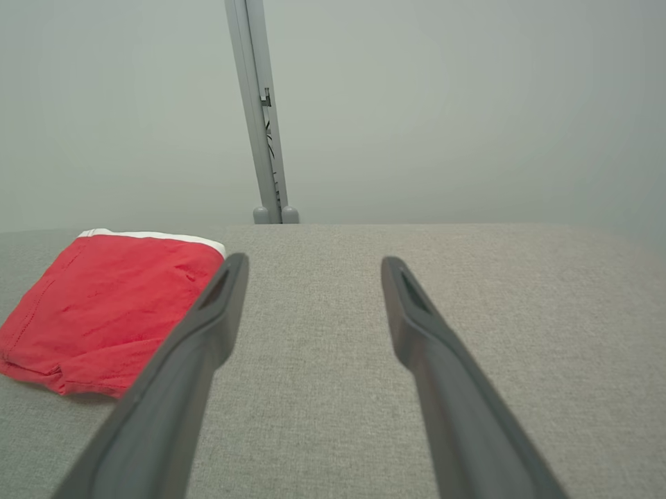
Out of pixel (149, 252) and pixel (211, 52), which is closer in? Tell me briefly.
Answer:
Looks like pixel (149, 252).
Is it the case that pixel (343, 348) is closer to the camera than pixel (421, 151)?
Answer:
yes
From this vantage point, how far off is pixel (415, 150) in millimeters? Tell me briefly.
Answer:
I'd say 671mm.
How far away does pixel (118, 100) sit from the point where this was shot in millimeters? Tell me briefly.
Answer:
Around 663mm.
Determine whether pixel (187, 148) is positioned at a distance of less than 420mm from the camera.
Answer:
no
